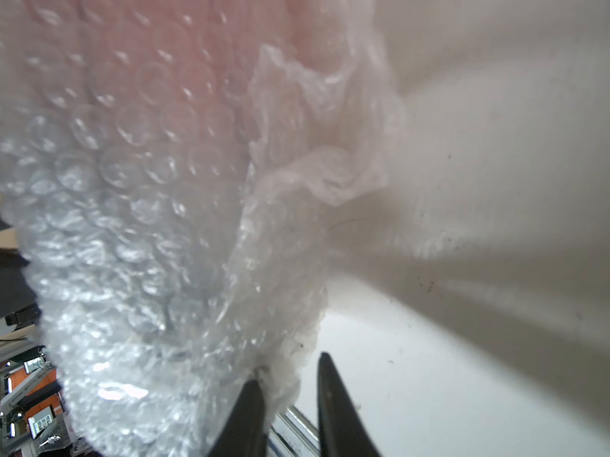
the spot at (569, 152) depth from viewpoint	67 millimetres
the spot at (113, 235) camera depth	71 millimetres
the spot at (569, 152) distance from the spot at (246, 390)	103 millimetres
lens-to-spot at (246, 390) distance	75 millimetres
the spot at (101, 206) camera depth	68 millimetres
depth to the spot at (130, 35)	58 millimetres
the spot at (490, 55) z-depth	70 millimetres
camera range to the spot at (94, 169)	64 millimetres
